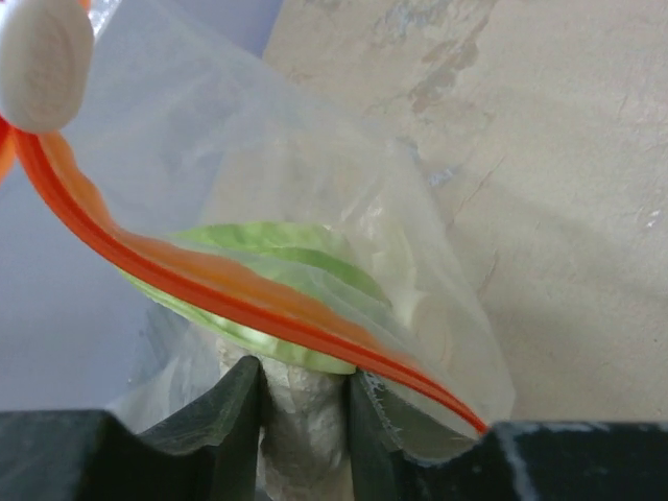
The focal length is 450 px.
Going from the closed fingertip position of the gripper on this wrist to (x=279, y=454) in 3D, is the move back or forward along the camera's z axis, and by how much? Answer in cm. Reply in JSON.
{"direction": "back", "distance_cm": 2.3}

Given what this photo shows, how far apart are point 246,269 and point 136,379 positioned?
57.4 cm

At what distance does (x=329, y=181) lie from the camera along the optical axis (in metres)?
0.381

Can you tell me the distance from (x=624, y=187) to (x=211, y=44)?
0.447 meters

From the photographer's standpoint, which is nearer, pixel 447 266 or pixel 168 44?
pixel 447 266

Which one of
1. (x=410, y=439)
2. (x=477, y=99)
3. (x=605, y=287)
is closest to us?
(x=410, y=439)

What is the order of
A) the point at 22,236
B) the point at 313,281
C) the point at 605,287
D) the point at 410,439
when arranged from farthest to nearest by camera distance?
the point at 22,236
the point at 605,287
the point at 313,281
the point at 410,439

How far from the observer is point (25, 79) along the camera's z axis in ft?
0.225

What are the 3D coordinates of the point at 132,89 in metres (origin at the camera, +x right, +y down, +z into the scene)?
(-0.209, -0.167, 0.458)

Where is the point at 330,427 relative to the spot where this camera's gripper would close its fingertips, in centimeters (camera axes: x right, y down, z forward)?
(0.9, 1.0, -2.4)

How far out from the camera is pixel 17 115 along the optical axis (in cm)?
6.9

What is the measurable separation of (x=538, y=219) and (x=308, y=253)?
0.162m

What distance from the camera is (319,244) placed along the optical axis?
0.145 meters

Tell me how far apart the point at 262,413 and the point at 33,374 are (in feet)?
1.846

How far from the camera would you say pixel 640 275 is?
8.27 inches

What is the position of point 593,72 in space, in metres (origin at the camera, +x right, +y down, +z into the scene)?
(0.137, -0.094, 0.245)

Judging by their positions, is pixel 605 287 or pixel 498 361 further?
pixel 498 361

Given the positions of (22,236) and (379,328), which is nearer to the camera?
(379,328)

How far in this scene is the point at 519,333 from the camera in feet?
0.801

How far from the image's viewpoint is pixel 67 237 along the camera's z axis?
1.662 feet

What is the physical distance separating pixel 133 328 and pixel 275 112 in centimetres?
35.2

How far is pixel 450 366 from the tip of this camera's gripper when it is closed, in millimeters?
137

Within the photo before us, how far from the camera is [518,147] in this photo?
0.268 metres

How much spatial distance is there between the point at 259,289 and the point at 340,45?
1.188ft

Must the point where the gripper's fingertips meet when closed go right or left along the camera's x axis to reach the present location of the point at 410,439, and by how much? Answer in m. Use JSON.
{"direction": "right", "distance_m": 0.023}

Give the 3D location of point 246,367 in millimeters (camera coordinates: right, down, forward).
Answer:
(-25, 33, 126)

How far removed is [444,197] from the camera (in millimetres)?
299
